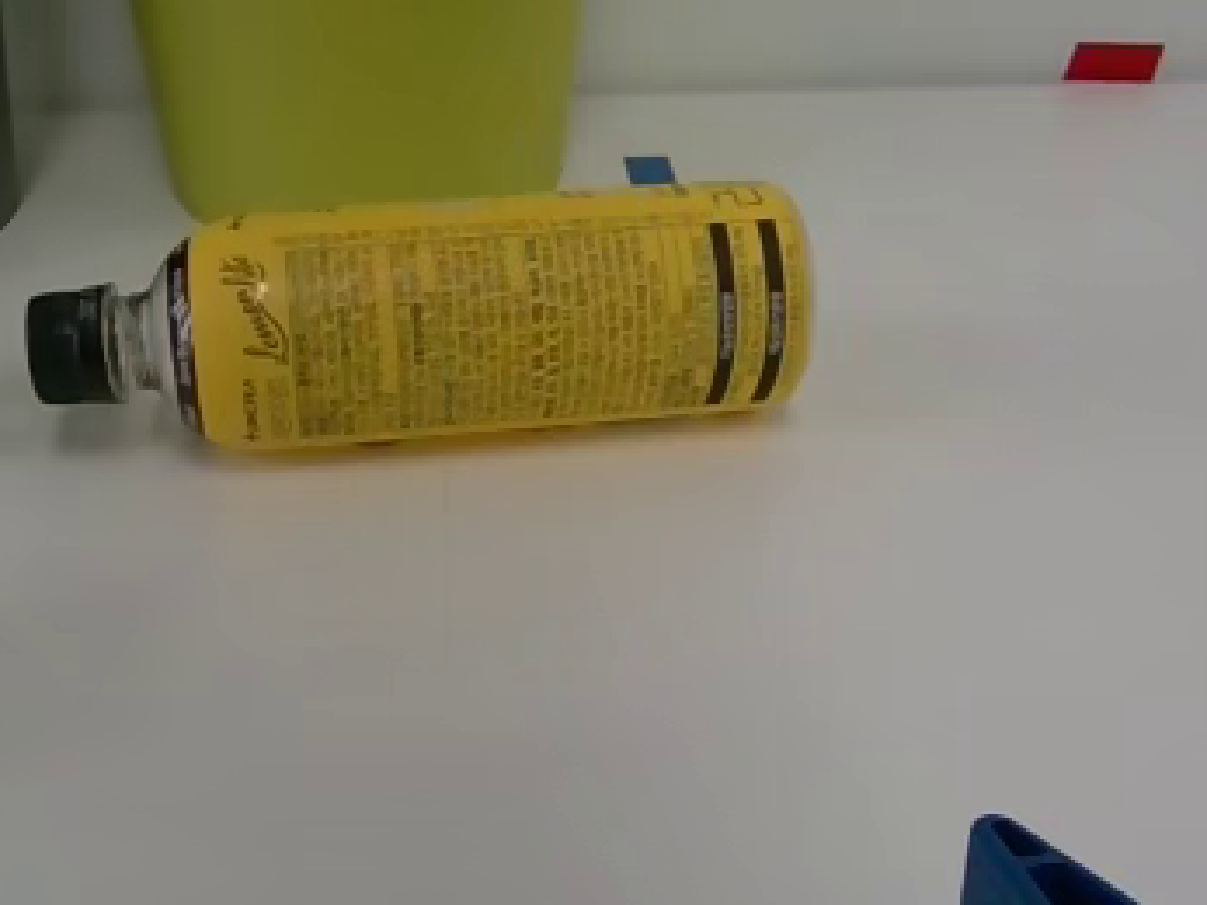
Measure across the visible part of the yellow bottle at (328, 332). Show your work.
True size ≈ 20.2 cm
Opposite edges: (30, 357), (807, 294)
Size in the image = sqrt((807 - 30)^2 + (357 - 294)^2) = 780 px
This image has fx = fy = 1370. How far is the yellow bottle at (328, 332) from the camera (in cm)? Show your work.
Distance from the camera = focal length * true size / size in the image = 1370 * 20.2 / 780 = 35.5 cm
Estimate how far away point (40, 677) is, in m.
0.305
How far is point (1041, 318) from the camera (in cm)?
44.5
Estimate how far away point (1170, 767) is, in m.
0.278
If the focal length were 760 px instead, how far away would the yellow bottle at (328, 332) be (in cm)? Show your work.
Distance from the camera = focal length * true size / size in the image = 760 * 20.2 / 780 = 19.7 cm
